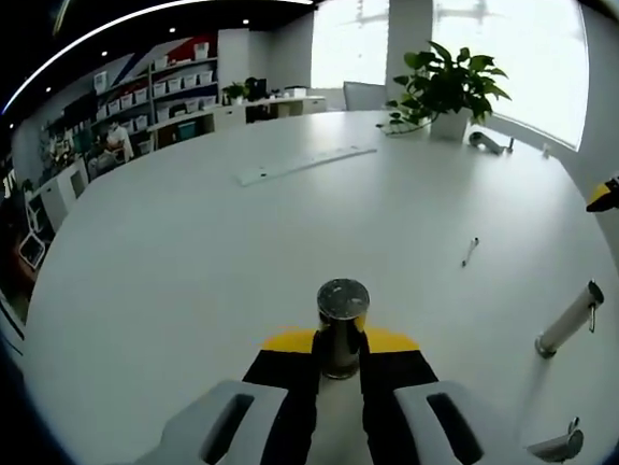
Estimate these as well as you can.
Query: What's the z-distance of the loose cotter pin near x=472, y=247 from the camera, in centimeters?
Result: 19 cm.
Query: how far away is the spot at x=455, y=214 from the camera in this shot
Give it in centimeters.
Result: 24 cm.
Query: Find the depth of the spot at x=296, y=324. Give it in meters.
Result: 0.14 m.
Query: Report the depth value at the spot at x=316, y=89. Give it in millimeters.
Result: 3413 mm.
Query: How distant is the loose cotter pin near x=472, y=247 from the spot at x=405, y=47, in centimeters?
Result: 287 cm.
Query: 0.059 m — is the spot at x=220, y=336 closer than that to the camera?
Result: No.
